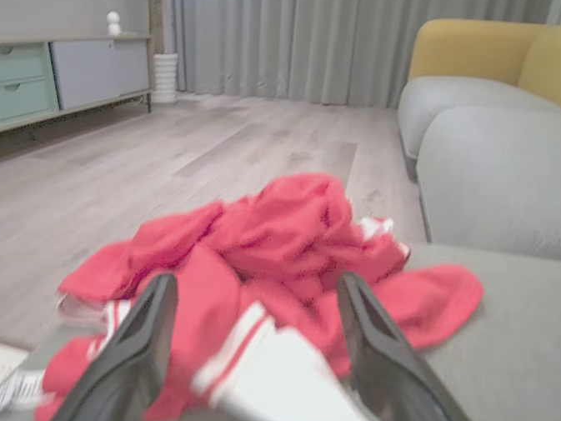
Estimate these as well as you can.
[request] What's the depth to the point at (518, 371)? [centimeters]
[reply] Somewhere near 26.0 cm.
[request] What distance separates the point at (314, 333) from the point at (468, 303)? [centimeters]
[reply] I get 13.7 cm.
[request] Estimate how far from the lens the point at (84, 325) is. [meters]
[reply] The depth is 0.293 m.
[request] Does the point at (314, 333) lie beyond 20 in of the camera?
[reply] No.
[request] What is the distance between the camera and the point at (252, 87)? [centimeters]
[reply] About 385.9 cm.
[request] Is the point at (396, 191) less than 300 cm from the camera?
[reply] Yes.
